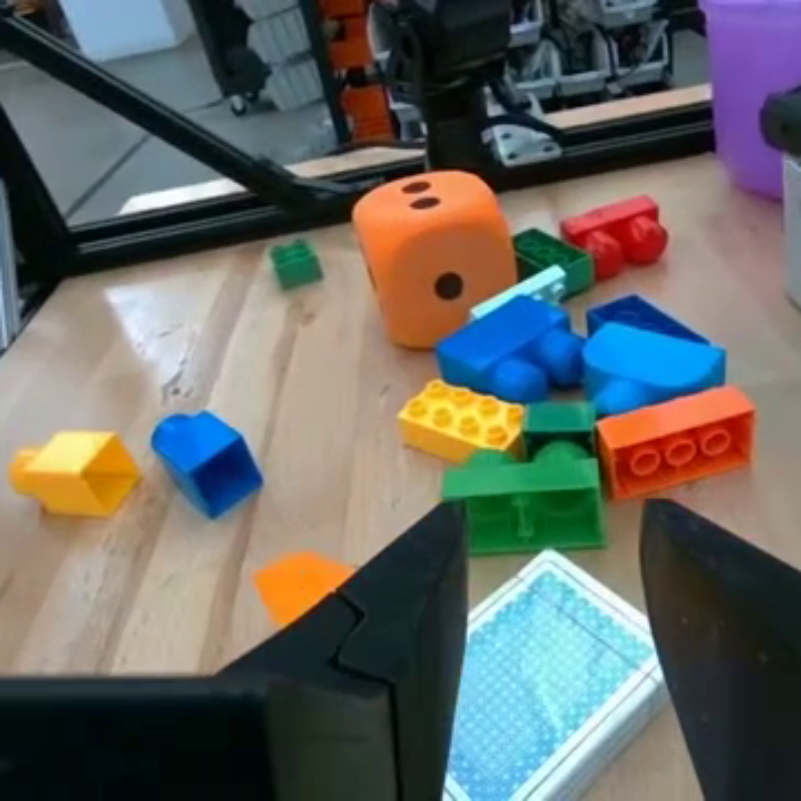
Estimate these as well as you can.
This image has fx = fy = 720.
Query: Please estimate the fingertips' distance from the green brick seen at column 530, row 501. In centimetres, please. Leave out the unit.
Result: 17.8
Query: Please estimate the fingertips' distance from the blue brick seen at column 203, row 452. In centimetres, please. Leave out the unit.
Result: 27.0
